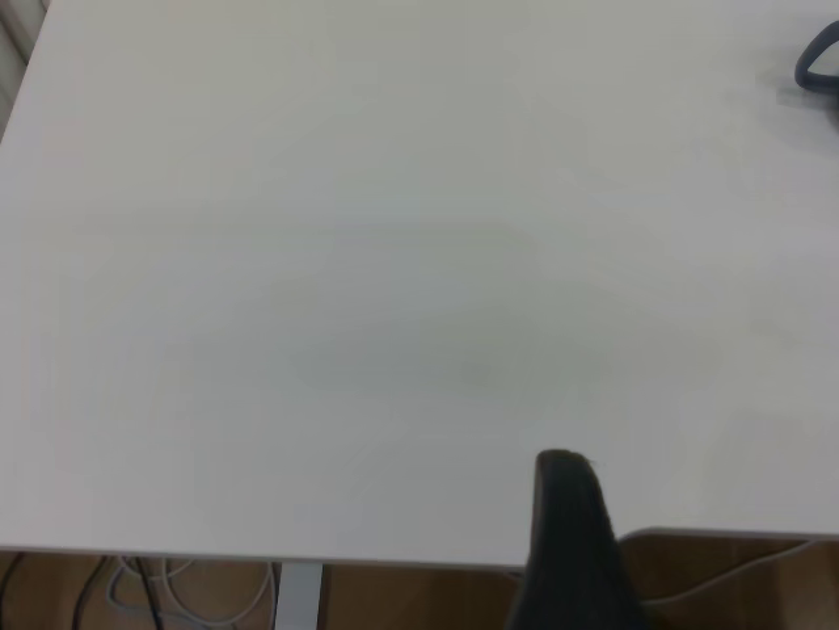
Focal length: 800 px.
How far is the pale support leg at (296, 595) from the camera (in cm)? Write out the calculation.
True size: about 6.0 cm
Edges: (280, 594), (319, 598)
Size in the image = sqrt((319 - 280)^2 + (598 - 594)^2) = 39 px
Depth = focal length * true size / size in the image = 800 * 6.0 / 39 = 123.1 cm
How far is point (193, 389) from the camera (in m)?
0.494
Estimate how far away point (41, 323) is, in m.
0.515
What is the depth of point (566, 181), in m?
0.557
